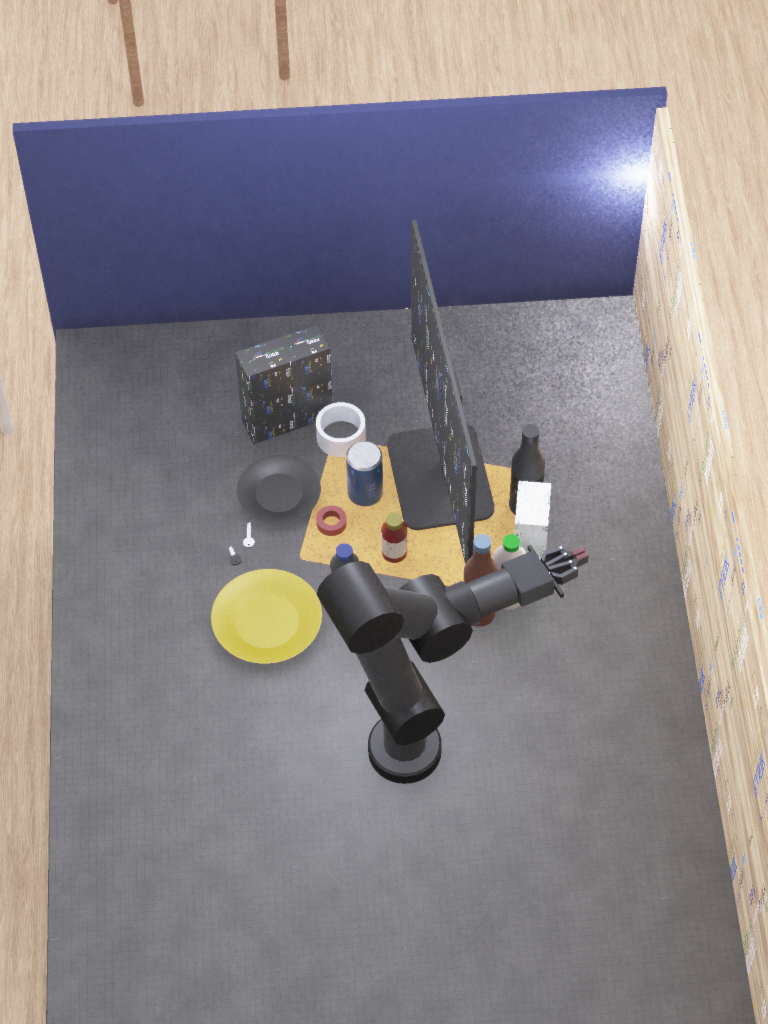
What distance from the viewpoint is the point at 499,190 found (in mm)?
4267

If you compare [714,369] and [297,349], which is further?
[297,349]

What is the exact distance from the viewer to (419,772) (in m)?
3.890

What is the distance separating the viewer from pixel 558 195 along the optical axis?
4.289 meters

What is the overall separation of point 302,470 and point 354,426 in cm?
14.6

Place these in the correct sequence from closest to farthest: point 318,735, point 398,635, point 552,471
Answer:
1. point 398,635
2. point 318,735
3. point 552,471

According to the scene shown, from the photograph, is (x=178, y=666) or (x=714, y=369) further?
(x=178, y=666)

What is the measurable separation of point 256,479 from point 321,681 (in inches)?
17.50

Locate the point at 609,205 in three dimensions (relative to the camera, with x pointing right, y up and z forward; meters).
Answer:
(0.424, 0.576, 4.322)

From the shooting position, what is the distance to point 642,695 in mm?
4006

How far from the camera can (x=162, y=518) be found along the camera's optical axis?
4223mm

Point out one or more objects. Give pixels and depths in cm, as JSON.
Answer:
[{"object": "box", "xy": [284, 383], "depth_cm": 420.3}, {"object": "can", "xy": [364, 473], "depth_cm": 414.0}]

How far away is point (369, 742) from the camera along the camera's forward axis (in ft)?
12.864

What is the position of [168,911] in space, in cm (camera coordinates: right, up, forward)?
(-35.5, -65.8, 378.6)

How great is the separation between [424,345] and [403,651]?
75.4 centimetres

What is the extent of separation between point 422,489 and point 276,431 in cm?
30.2

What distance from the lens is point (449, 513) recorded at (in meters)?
4.211

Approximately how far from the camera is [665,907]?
148.92 inches
